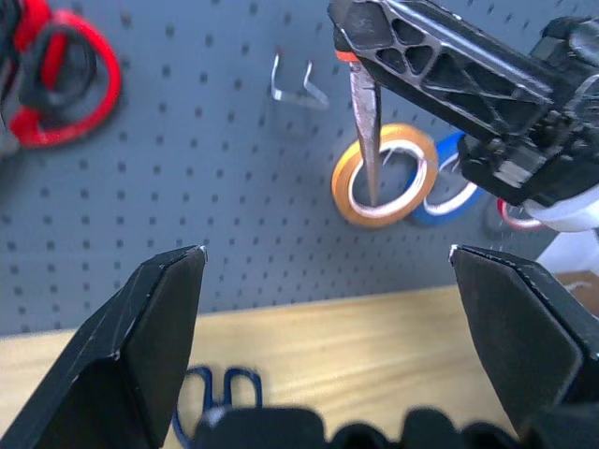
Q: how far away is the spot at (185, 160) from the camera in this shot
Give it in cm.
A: The depth is 27.8 cm.
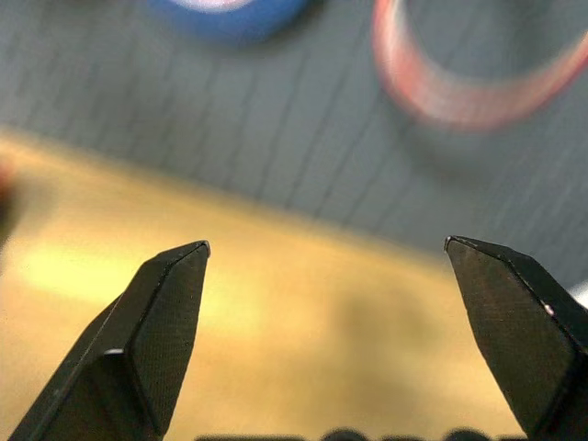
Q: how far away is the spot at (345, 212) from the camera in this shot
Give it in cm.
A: The depth is 27.6 cm.
